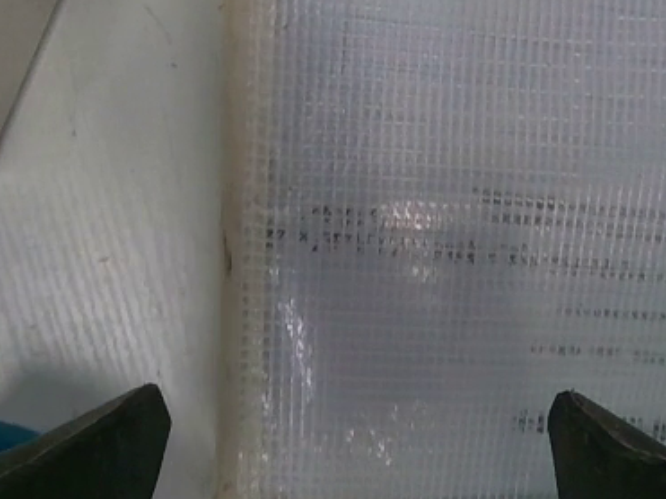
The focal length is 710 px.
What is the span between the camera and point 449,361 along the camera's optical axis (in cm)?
19.2

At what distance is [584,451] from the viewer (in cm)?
12.0

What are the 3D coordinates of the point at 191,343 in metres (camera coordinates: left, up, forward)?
(0.037, -0.025, 0.189)

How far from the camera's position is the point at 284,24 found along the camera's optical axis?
0.182 m

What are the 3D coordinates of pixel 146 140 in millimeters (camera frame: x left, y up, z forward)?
(46, 27, 184)

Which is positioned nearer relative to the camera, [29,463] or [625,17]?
[29,463]

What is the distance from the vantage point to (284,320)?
189 millimetres

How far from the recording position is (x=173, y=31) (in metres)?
0.182

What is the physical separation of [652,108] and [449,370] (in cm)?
8.9

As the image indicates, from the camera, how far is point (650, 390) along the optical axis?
0.637 ft

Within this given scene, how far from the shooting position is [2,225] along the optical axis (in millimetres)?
185

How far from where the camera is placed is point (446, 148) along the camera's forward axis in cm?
18.6

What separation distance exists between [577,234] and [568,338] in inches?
1.15

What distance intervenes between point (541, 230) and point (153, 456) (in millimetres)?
114

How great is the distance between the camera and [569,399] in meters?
0.133

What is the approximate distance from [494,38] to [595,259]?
0.212ft

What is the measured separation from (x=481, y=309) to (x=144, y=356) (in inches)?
3.61

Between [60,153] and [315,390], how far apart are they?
8.9cm

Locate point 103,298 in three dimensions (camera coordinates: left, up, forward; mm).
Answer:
(59, -13, 187)

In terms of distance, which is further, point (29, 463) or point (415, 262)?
point (415, 262)

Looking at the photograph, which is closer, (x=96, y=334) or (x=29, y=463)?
(x=29, y=463)
